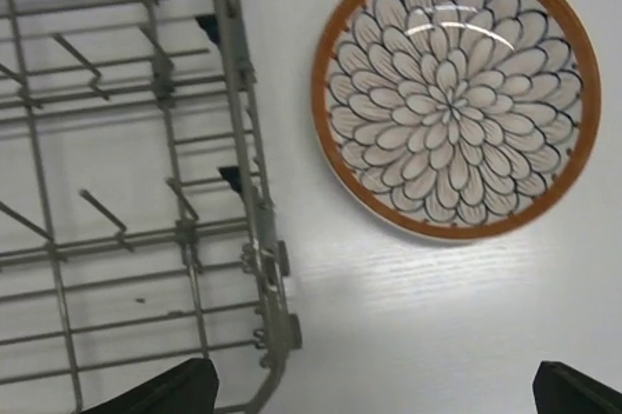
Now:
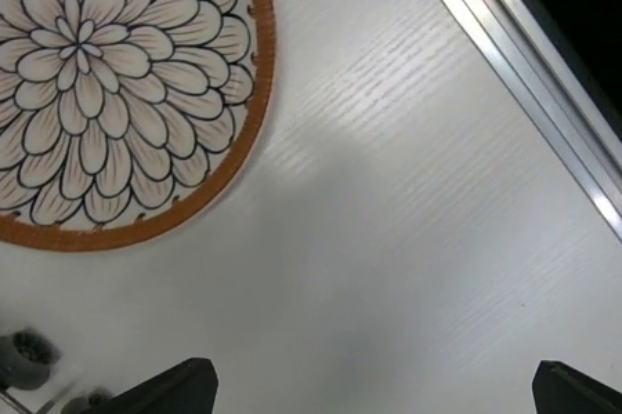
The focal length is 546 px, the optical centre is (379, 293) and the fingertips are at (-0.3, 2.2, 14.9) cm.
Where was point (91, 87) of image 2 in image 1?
[440, 133]
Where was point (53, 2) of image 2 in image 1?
[453, 78]
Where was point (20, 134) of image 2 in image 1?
[379, 130]
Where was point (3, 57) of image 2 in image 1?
[404, 87]
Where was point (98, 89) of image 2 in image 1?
[444, 136]
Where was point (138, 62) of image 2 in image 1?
[477, 137]
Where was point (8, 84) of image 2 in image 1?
[395, 102]
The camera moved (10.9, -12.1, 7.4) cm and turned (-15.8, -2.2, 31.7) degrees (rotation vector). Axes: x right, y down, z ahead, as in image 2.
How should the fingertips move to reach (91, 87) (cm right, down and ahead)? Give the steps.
Same point in image 1: (440, 133)
Lens distortion: small
Corrected for the turn = (440, 133) rotated by (15.8, 2.2, -31.7) degrees = (319, -59)
Parallax in x = 319 - 91 = 228 px
Pixels from centre = 319 - 379 = -60 px
Depth = (focal length * move right - pixels from centre * move ahead) / parallax = (546 * 10.9 - (-60) * 7.4) / 228 = (5951.4 - (-444)) / 228 = 6395.4 / 228 = 28.0 cm
Right of the camera ≈ -14.9 cm
Down from the camera ≈ -10.7 cm
From the fingertips = (right, down, depth) - fingertips = (-14.9, -10.7, 28.0) - (-0.3, 2.2, 14.9) = (-14.6, -12.9, 13.1) cm
Is that point where the fingertips would close? no
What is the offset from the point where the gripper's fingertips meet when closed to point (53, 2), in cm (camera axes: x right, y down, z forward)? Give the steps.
Same point in image 1: (453, 78)
Lens distortion: small
Corrected for the turn = (453, 78) rotated by (15.8, 2.2, -31.7) degrees = (296, -131)
Parallax in x = 296 - 53 = 243 px
Pixels from centre = 296 - 379 = -83 px
Depth = (focal length * move right - pixels from centre * move ahead) / parallax = (546 * 10.9 - (-83) * 7.4) / 243 = (5951.4 - (-614.2)) / 243 = 6565.6 / 243 = 27.0 cm
Right of the camera ≈ -16.4 cm
Down from the camera ≈ -14.7 cm
From the fingertips = (right, down, depth) - fingertips = (-16.4, -14.7, 27.0) - (-0.3, 2.2, 14.9) = (-16.1, -16.9, 12.1) cm
Is that point where the fingertips would close? no
